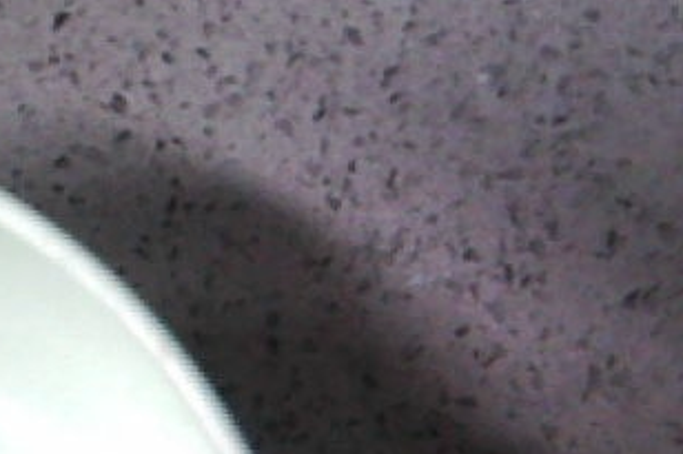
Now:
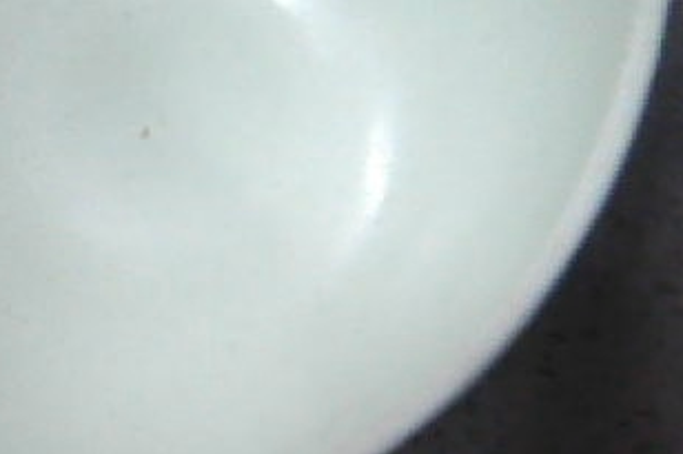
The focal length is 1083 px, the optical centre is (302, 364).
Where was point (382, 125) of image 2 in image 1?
out of view
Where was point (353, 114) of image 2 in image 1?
out of view
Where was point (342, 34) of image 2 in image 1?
out of view
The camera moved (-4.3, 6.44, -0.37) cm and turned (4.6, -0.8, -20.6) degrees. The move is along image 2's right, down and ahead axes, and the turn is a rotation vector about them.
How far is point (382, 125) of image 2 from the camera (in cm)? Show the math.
Same point in image 1: out of view, so can't triangulate
Depth by eye ≈ 15.3 cm
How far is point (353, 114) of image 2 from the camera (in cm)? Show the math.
Same point in image 1: out of view, so can't triangulate
Depth by eye ≈ 15.6 cm
